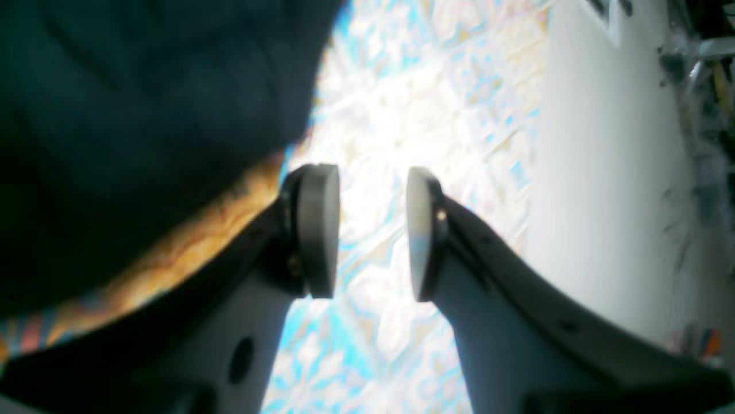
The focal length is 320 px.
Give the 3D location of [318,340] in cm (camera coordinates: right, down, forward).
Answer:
(-2.9, 7.9, 18.7)

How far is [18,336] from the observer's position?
12.1 centimetres

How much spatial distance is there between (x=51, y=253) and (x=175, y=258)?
45 mm

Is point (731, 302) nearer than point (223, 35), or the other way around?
point (223, 35)

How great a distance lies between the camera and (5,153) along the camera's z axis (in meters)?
0.122

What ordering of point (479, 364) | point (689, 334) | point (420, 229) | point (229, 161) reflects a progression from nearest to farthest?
point (479, 364) → point (420, 229) → point (229, 161) → point (689, 334)

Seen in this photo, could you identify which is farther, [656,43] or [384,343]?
[656,43]

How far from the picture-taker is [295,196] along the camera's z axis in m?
0.089

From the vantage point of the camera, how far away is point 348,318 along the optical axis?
19.9 cm

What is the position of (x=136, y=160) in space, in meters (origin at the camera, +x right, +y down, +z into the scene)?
(-0.107, -0.022, 0.146)

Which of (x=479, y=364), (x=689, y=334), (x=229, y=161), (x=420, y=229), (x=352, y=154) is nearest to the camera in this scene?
(x=479, y=364)

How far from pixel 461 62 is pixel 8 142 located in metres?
0.298

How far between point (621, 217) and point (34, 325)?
629 mm

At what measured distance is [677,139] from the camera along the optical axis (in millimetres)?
718

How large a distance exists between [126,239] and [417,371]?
19.6 cm

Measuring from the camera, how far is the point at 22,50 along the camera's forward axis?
0.126m

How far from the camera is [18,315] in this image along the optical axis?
0.398ft

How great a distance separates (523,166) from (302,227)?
306 millimetres

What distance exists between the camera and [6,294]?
0.120 metres

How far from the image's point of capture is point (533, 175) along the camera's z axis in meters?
0.337

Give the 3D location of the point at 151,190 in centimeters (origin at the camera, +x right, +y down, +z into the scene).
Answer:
(-10.2, -0.8, 14.8)

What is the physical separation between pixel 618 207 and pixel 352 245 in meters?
0.470

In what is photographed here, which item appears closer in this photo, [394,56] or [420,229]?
[420,229]
